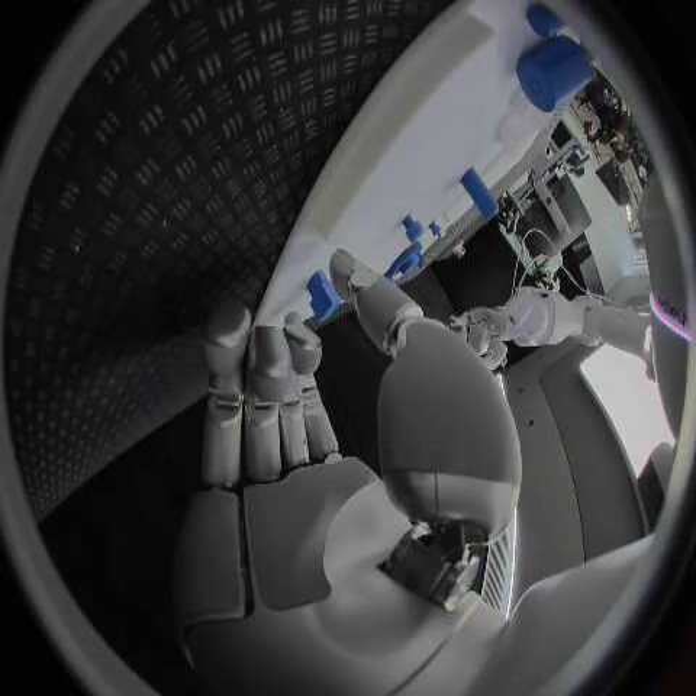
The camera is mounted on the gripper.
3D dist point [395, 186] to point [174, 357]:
0.156 m
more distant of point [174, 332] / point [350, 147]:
point [174, 332]
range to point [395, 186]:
0.087 m
